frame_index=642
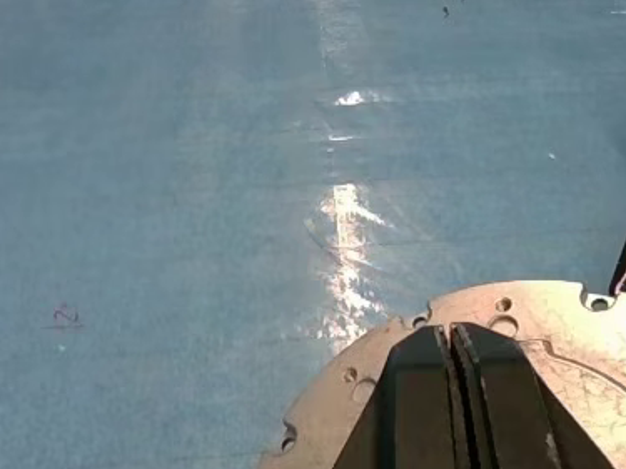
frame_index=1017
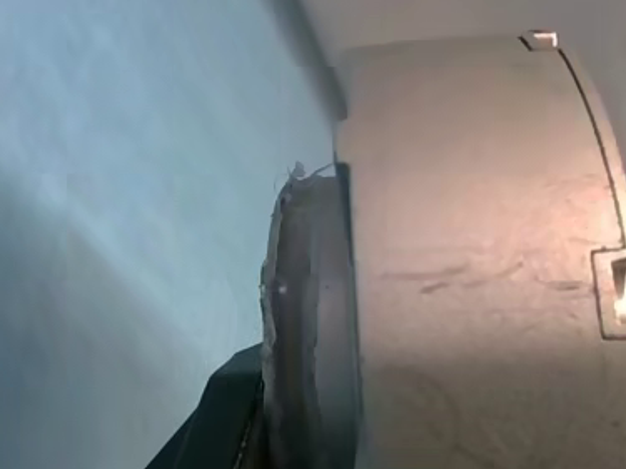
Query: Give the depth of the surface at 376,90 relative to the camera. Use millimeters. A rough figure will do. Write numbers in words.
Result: Eighty-two millimetres
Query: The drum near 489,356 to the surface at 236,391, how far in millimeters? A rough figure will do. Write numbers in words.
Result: Thirty-two millimetres
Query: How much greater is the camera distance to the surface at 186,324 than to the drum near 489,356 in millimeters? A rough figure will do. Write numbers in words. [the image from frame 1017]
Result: One hundred sixty-two millimetres
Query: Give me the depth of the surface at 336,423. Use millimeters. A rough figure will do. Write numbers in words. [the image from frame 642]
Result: One hundred six millimetres
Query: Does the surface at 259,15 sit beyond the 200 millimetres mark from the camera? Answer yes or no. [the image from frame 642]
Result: Yes
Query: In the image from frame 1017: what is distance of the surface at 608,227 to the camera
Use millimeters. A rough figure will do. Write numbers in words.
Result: Sixty-six millimetres
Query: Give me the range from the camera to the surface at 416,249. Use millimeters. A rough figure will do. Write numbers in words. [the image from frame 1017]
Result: Sixty-seven millimetres
